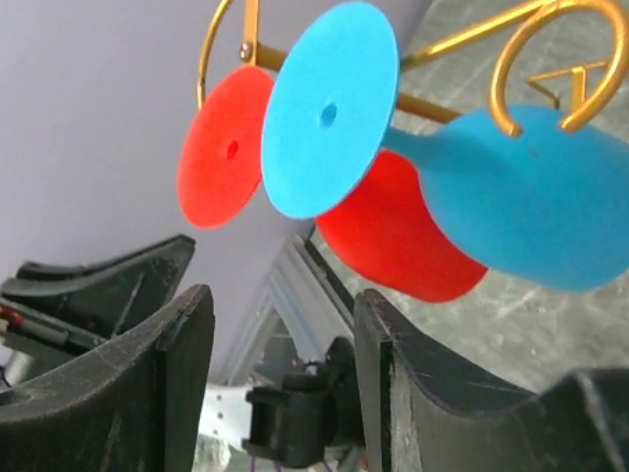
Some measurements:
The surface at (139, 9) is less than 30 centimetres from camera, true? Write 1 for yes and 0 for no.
0
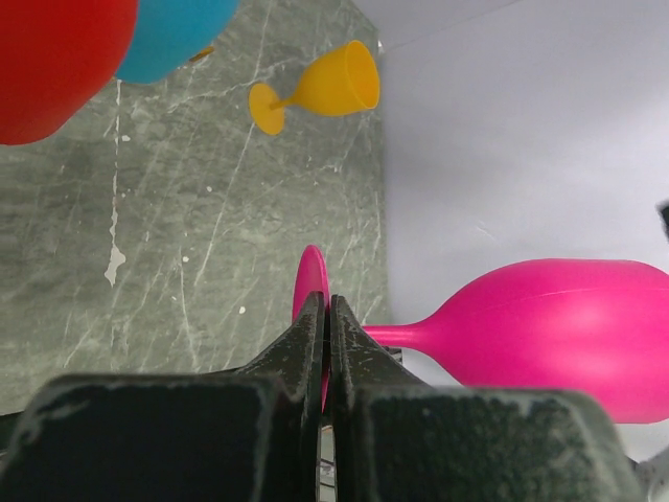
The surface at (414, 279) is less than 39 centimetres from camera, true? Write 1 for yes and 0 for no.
0
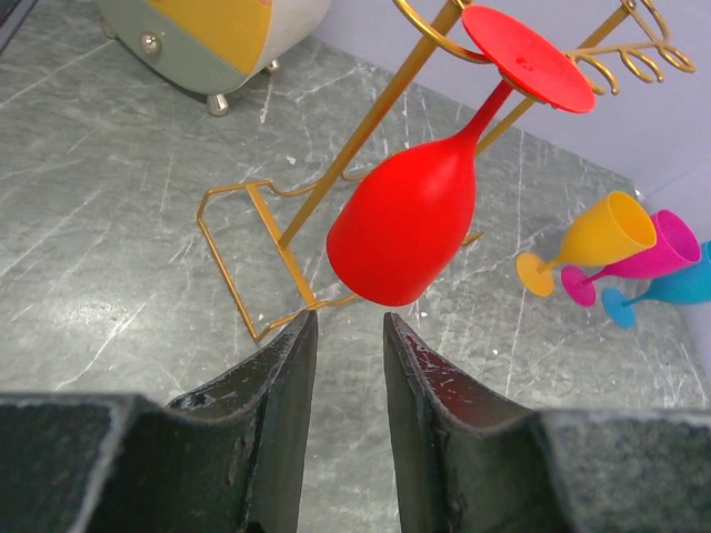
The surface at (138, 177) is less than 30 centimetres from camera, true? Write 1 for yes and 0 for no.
0
